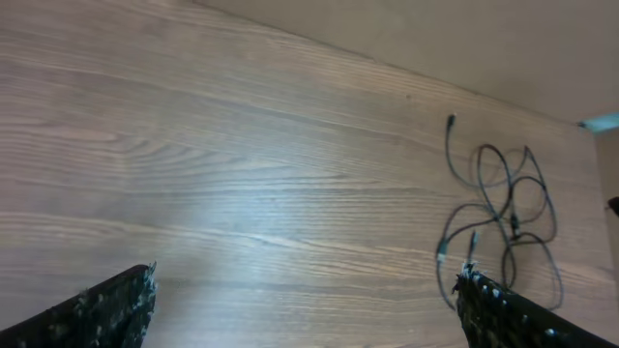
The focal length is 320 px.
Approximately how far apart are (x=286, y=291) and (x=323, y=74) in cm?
39.3

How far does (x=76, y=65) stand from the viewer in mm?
451

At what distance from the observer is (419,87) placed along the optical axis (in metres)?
0.681

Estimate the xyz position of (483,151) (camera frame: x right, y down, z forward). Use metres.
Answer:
(0.391, -0.054, 0.710)

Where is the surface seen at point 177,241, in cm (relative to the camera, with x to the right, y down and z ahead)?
(-19.3, 9.5, 45.1)

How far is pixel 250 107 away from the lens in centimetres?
53.2

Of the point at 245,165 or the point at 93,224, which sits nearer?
the point at 93,224

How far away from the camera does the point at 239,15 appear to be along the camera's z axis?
1.839ft

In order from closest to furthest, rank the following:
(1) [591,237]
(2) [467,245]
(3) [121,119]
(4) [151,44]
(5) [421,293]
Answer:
(3) [121,119], (4) [151,44], (5) [421,293], (2) [467,245], (1) [591,237]

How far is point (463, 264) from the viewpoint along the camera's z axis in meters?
0.624

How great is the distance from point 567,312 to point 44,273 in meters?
0.978

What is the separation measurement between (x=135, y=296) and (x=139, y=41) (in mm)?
522

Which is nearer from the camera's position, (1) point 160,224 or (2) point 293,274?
(1) point 160,224

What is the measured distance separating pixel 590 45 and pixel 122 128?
80.5 cm

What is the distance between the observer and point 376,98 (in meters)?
0.633

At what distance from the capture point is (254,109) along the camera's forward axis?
53.5 centimetres

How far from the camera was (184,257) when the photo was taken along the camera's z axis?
0.450 metres
